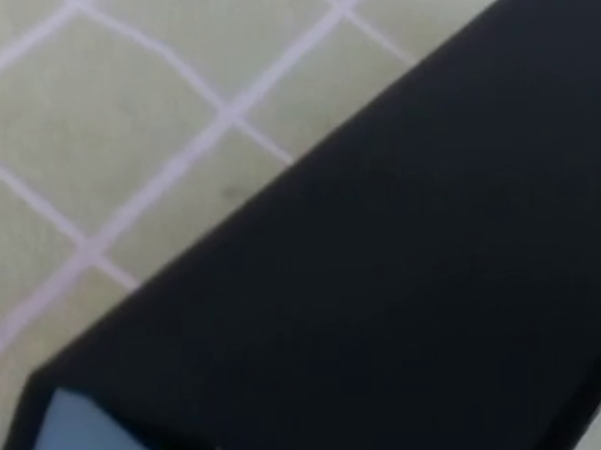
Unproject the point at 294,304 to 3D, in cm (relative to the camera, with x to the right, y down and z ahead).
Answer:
(-0.1, 1.1, 15.8)

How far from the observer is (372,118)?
7.55 inches

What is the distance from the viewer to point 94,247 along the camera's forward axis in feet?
0.695

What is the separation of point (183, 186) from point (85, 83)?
28 millimetres

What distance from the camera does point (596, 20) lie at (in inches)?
8.38

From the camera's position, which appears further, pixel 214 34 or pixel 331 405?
pixel 214 34

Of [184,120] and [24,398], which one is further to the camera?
[184,120]

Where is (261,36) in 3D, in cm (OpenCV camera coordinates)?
(-0.8, -4.1, 25.7)

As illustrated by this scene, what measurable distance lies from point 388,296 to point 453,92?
0.051 metres

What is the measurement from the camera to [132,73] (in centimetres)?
23.8

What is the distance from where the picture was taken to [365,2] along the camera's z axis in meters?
0.274

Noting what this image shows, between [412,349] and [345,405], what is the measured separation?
1.3cm

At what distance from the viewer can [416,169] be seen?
181mm

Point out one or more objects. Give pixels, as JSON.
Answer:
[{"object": "flat black lid", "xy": [459, 233]}]

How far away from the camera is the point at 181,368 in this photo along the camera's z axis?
15.0cm

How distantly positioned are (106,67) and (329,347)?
0.106 meters

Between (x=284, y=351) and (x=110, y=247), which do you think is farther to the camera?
(x=110, y=247)

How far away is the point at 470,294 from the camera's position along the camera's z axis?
0.158 meters
